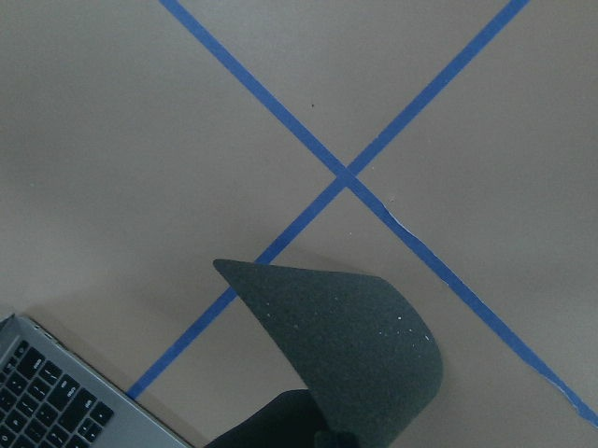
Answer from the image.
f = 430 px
Input: Checking: how far is the surface at [70, 410] from my camera right now?
Output: approximately 34.3 cm
Input: Check: the surface at [182, 409] nearer than 60 cm to camera?
Output: yes
Input: Give me the range from the camera to the surface at [544, 284].
Output: approximately 31.4 cm
Input: Check: the surface at [183, 90] nearer than 20 cm to camera?
Output: no
